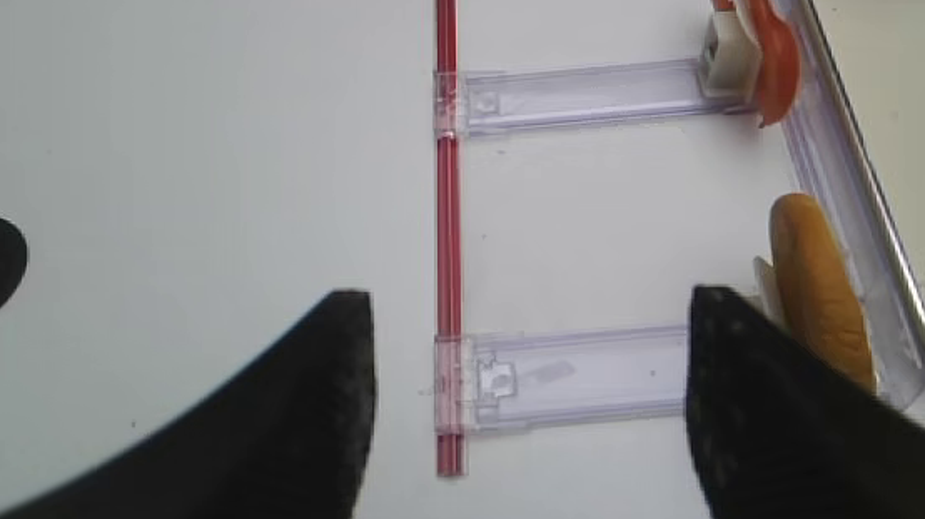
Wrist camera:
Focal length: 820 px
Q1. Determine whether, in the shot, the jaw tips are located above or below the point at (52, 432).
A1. above

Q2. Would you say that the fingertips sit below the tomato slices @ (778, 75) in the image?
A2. yes

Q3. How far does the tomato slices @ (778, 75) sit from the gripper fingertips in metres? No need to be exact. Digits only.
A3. 0.26

